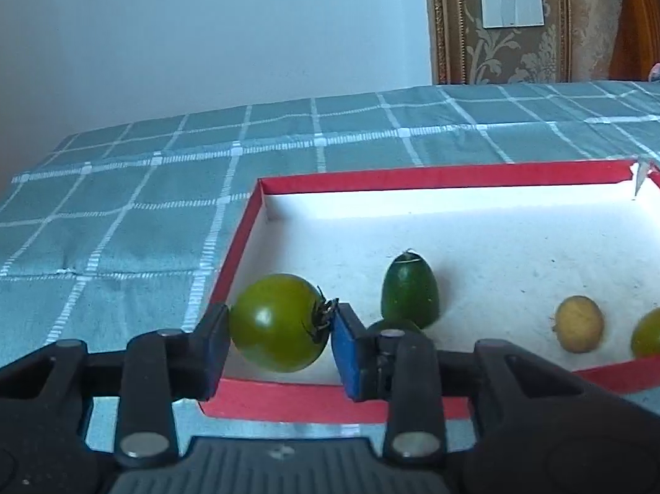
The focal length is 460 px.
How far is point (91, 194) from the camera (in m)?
0.45
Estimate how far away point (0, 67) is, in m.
0.70
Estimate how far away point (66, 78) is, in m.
0.75
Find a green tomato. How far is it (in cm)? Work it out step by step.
Location: (277, 322)
Edge pixels: (251, 363), (310, 283)
Size in pixels = sqrt((310 - 251)^2 + (363 - 283)^2) = 99 px
Actual size ≈ 3.1 cm
Depth = focal length * actual size / size in pixels = 460 * 3.1 / 99 = 14.4 cm
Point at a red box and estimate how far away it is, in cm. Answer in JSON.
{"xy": [611, 373], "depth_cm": 14.8}
